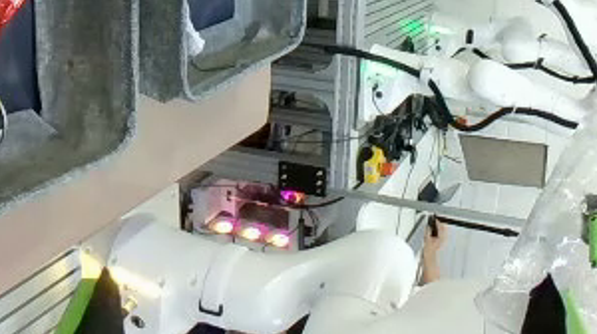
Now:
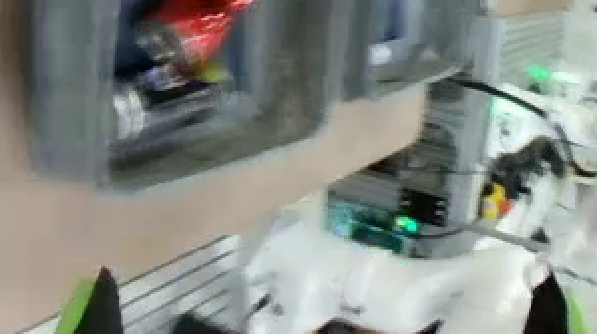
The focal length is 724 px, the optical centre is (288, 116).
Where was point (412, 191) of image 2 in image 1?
[290, 164]
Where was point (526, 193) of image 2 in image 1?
[409, 151]
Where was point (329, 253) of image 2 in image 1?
[185, 254]
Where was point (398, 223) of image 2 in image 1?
[283, 197]
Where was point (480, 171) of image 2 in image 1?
[356, 137]
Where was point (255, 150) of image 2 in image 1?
[51, 175]
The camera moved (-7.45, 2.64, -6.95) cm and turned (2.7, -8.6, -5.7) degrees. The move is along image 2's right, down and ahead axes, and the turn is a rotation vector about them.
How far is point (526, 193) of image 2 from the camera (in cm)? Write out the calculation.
Match in image 1: (409, 151)
Lens distortion: too large to triangulate
Depth ≈ 220.5 cm
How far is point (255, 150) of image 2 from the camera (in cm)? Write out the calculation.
Match in image 1: (51, 175)
Lens distortion: too large to triangulate
Depth ≈ 60.8 cm
